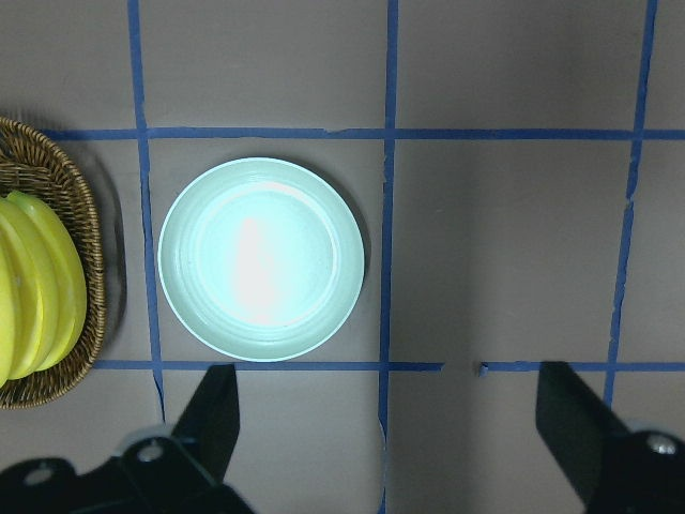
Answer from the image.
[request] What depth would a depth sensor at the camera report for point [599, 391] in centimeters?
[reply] around 53.0 cm
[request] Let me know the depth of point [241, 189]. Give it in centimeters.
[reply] around 47.9 cm
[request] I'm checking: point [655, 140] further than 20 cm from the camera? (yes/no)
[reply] yes
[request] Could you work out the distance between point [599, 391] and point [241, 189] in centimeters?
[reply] around 42.7 cm
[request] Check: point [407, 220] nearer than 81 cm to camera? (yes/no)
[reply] yes
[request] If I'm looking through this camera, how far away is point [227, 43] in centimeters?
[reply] around 46.4 cm
